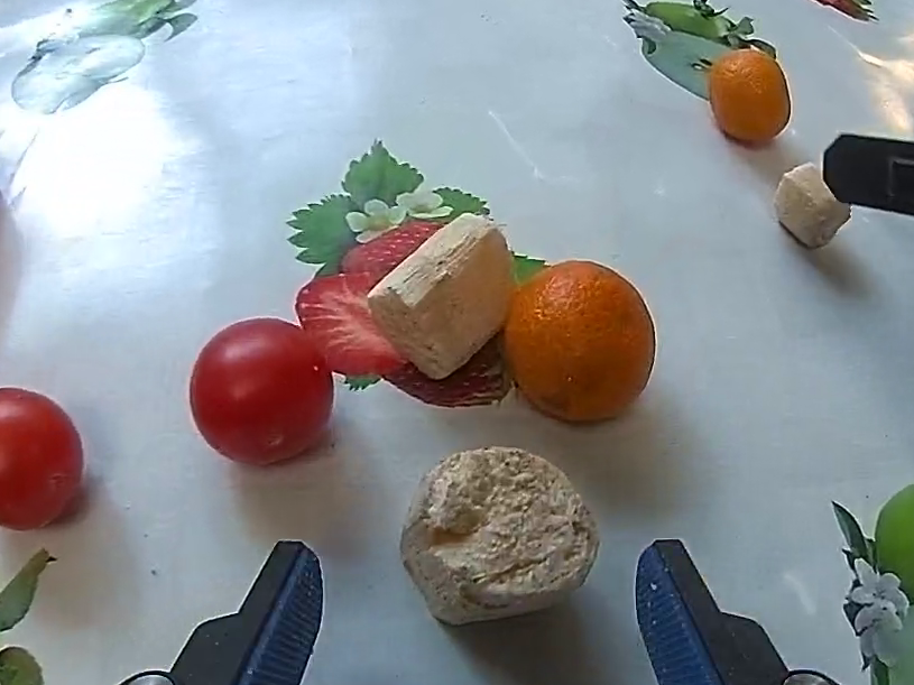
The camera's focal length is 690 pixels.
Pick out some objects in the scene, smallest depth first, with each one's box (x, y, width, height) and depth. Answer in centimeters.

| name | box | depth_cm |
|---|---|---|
| beige chunk | [400, 447, 199, 177] | 12.4 |
| red tomato | [190, 318, 143, 147] | 13.7 |
| orange fruit | [502, 261, 154, 162] | 14.6 |
| beige chunk | [368, 214, 147, 165] | 15.2 |
| beige chunk | [774, 164, 77, 85] | 20.1 |
| orange fruit | [705, 47, 86, 97] | 22.2 |

